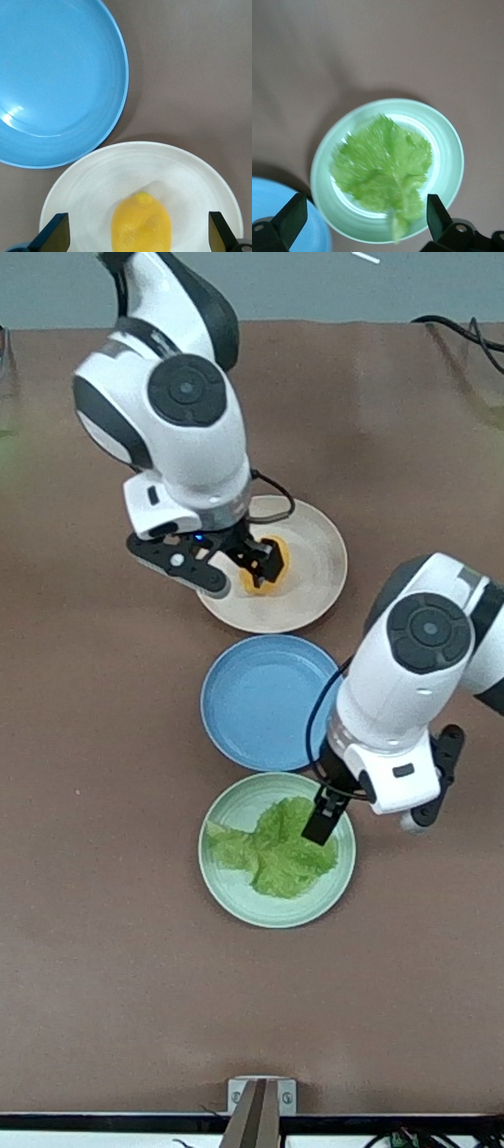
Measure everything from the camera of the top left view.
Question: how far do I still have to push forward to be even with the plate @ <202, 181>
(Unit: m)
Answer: around 0.088 meters

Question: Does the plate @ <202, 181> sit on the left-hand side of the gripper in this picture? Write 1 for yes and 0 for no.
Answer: 0

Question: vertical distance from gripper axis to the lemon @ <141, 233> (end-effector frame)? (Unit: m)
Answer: down by 0.050 meters

